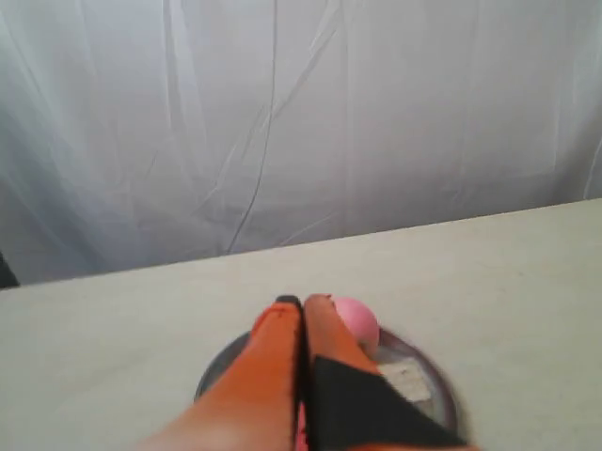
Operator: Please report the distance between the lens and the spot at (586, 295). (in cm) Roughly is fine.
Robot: 65 cm
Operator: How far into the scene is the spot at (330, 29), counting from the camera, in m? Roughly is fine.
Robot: 0.75 m
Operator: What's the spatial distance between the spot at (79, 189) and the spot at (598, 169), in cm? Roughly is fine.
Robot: 106 cm
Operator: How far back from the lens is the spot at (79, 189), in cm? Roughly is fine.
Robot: 79 cm
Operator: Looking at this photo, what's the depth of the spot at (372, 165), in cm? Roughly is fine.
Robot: 90 cm
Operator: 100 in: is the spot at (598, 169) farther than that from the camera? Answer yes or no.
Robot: no
